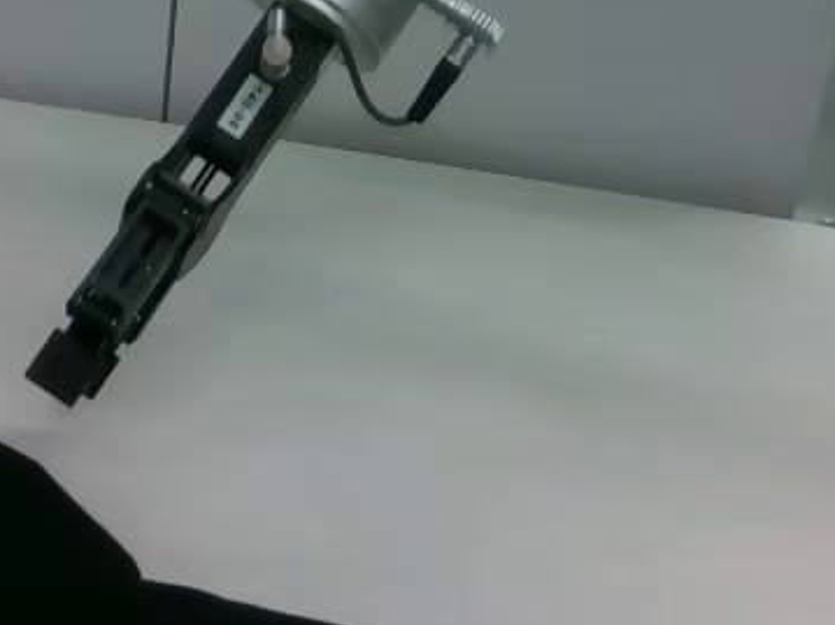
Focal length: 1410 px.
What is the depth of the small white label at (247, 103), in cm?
49.4
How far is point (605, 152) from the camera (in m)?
0.852
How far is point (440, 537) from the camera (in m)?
0.474
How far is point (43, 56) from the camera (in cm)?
89.0
